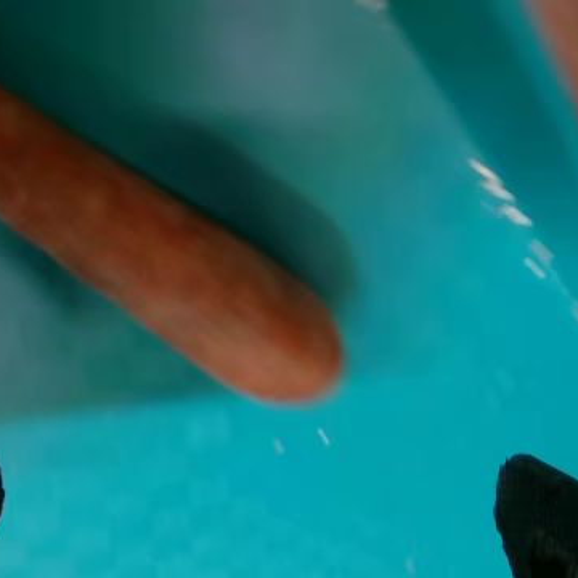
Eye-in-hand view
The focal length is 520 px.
Question: Estimate the distance from the fingertips to the carrot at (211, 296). Give it in inches. Leave out the unit.
Answer: 1.3

Question: To get my fingers lined up with the teal tray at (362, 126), which way and how far do I move sideways? Give it in inches. Leave out the unit. Count left as positive.
Answer: -1.0

Question: How far away from the viewer does the teal tray sit? Give it in inches. Leave out the unit.
Answer: 4.4

Question: In the tool frame, what's the up-or-down component of the offset to the teal tray from the tool axis? Give it in inches. Leave out the unit. Use signs: + is down.
Answer: -2.2

